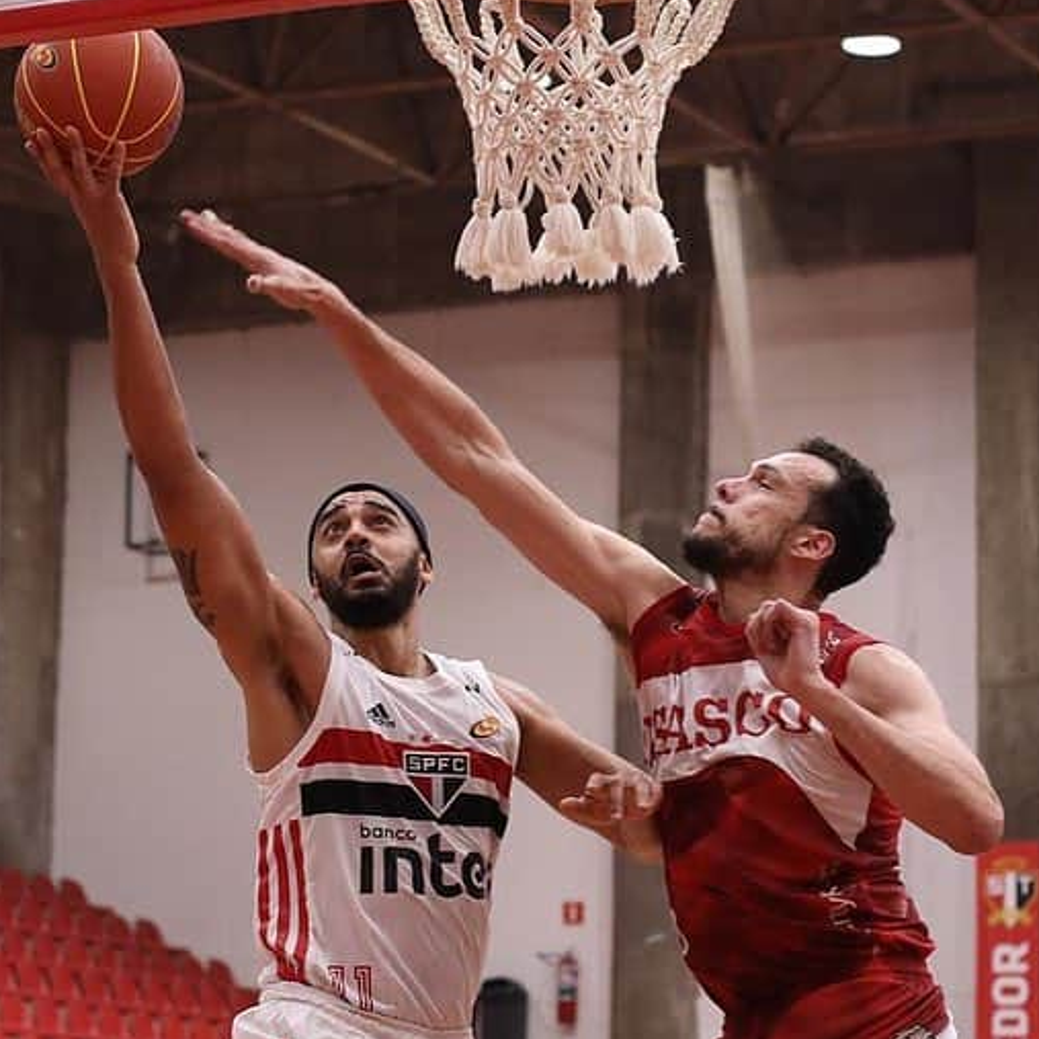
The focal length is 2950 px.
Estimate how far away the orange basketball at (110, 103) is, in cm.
579.3
